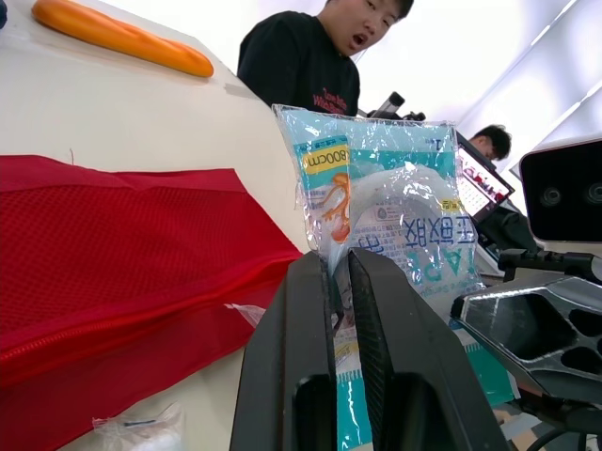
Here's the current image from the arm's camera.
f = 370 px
Is the spot at (372, 138) more remote from the camera than the spot at (119, 179)?
=> No.
Tell me the depth offset from the spot at (99, 303) to the spot at (240, 82).
=> Approx. 60.5 centimeters.
Tell me how far into the scene the spot at (355, 182) sits, measured from the camera.
=> Approx. 11.2 centimeters.
At what distance from the camera does the spot at (27, 264) appear?
=> Approx. 17.9 centimeters.
